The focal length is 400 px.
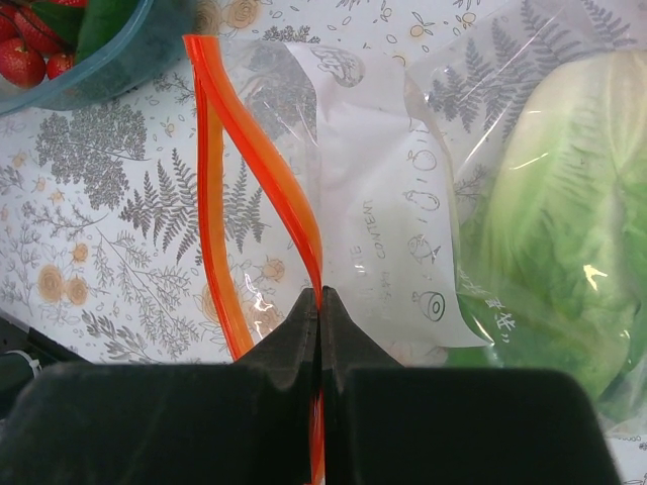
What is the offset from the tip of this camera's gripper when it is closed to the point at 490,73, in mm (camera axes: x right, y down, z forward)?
(109, -131, 104)

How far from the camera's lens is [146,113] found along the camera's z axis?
0.361 m

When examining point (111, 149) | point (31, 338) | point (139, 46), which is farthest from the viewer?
point (31, 338)

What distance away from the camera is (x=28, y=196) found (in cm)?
42.4

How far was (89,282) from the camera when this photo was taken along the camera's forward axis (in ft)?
1.280

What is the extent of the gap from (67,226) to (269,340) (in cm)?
39.7

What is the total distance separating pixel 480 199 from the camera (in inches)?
10.13

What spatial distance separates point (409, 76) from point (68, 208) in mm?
353

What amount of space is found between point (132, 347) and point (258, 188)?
0.196 m

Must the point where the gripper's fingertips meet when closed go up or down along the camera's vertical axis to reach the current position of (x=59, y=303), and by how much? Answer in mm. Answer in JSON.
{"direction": "down", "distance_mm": 40}

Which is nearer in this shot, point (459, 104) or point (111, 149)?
point (459, 104)

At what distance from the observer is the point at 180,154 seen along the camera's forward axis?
34.7 centimetres

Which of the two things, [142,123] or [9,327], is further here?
[9,327]

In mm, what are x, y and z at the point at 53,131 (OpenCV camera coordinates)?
(-282, -120, 409)

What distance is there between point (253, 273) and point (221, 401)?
29.2cm

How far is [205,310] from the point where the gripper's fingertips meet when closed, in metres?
0.216

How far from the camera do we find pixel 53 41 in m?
0.336

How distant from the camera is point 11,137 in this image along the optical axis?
1.425 feet

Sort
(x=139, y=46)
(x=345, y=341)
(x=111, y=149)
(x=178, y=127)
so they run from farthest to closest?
(x=111, y=149)
(x=178, y=127)
(x=139, y=46)
(x=345, y=341)

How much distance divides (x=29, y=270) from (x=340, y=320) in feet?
1.479

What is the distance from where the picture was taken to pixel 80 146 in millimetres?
394

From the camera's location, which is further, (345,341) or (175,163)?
(175,163)

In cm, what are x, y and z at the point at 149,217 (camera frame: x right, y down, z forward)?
(-15.9, -2.7, 36.1)

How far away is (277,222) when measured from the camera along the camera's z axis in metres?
0.311

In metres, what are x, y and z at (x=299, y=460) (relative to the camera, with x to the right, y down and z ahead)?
(-0.004, 0.035, 0.065)

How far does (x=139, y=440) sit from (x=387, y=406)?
0.78 inches

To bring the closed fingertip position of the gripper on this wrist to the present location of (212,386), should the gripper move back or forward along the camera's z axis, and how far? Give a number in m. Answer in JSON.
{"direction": "back", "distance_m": 0.116}
